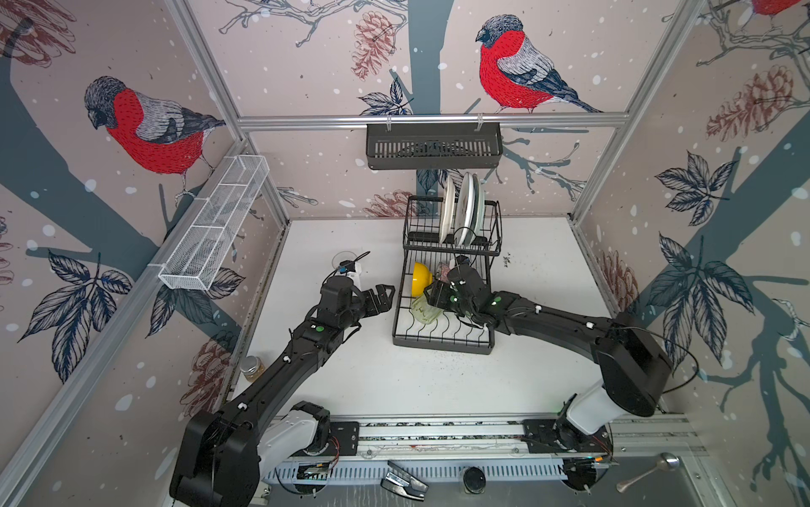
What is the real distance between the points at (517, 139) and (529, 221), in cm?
34.7
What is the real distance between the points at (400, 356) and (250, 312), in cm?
54.2
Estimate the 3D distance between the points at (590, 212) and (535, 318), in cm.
82.0
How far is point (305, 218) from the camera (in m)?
1.275
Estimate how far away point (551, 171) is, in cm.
112.0
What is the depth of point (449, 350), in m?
0.881
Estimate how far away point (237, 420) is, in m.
0.420
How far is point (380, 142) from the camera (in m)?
0.965
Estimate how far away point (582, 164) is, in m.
1.088
